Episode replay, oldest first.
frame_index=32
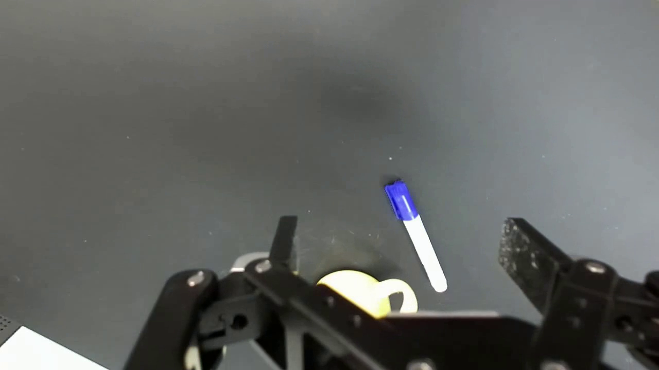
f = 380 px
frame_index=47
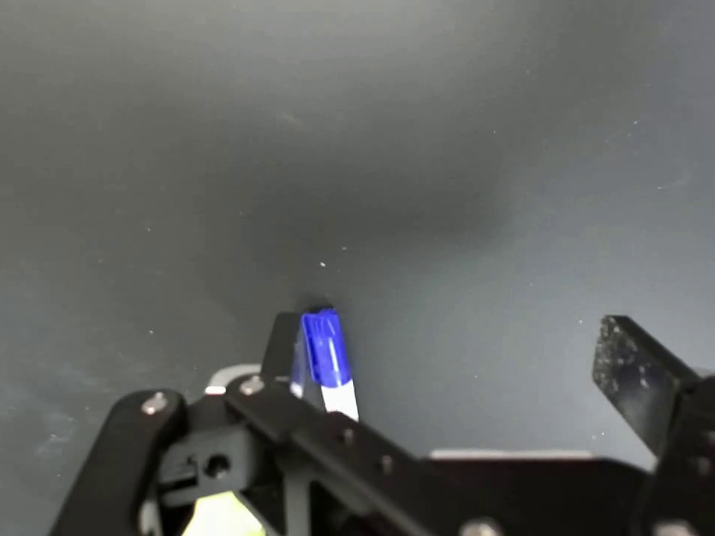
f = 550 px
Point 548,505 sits 8.5 cm from the camera.
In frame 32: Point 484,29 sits 28.6 cm from the camera.
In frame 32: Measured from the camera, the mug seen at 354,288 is 39.6 cm away.
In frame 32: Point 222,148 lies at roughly 35.0 cm from the camera.
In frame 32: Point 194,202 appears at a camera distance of 38.0 cm.
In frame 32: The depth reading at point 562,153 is 32.7 cm.
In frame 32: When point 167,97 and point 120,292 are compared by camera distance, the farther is point 120,292.
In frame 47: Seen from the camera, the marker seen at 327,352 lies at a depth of 26.6 cm.
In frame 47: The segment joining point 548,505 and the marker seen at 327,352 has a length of 18.6 cm.
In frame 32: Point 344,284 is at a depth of 40.0 cm.
